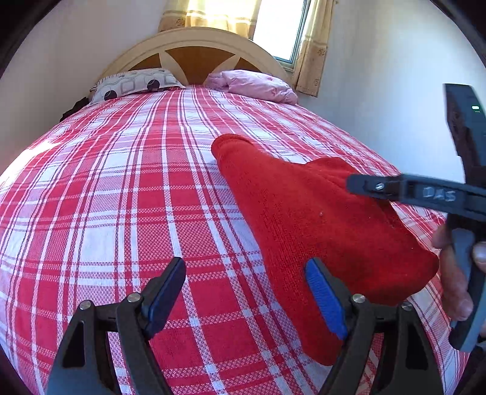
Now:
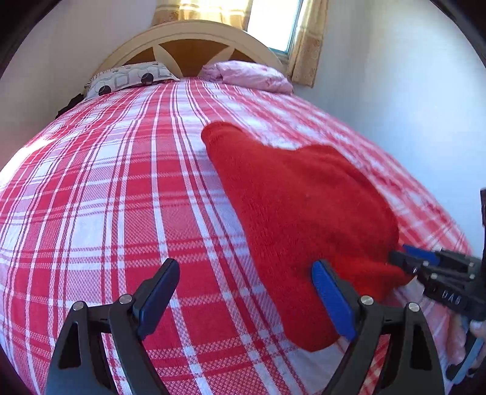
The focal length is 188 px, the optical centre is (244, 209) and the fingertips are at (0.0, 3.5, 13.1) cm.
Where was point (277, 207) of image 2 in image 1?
[290, 222]
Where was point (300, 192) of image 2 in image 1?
[312, 208]
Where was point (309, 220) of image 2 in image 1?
[322, 236]
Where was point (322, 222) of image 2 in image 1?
[334, 238]
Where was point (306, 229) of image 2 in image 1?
[320, 246]
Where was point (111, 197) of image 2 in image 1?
[122, 208]
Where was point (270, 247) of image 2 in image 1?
[287, 264]
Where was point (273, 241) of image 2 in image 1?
[289, 258]
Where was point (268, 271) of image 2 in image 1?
[283, 285]
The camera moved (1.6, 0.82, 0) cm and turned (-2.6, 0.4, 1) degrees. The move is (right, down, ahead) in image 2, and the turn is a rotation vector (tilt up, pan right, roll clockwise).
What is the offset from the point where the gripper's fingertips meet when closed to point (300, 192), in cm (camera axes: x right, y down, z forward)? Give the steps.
In image 1: (312, 208)
Lens distortion: too large to triangulate
Estimated depth ≈ 15.0 cm
Right of the camera = (x − centre x) × depth ÷ focal length = (300 − 244) × 15.0 ÷ 188 = 4.5 cm
Down from the camera = (y − centre y) × depth ÷ focal length = (192 − 209) × 15.0 ÷ 188 = -1.4 cm
From the fingertips = (right, down, depth) − fingertips = (4.5, -1.4, 15.0) − (0.0, 3.5, 13.1) = (4.5, -4.9, 1.9) cm
Would closing now pinch that exact spot? no
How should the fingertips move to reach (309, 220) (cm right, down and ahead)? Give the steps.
In image 1: (322, 236)
Lens distortion: too large to triangulate
Estimated depth ≈ 13.3 cm
Right of the camera ≈ 4.8 cm
Down from the camera ≈ 0.8 cm
From the fingertips = (right, down, depth) − fingertips = (4.8, 0.8, 13.3) − (0.0, 3.5, 13.1) = (4.8, -2.7, 0.2) cm
Would closing now pinch that exact spot? no
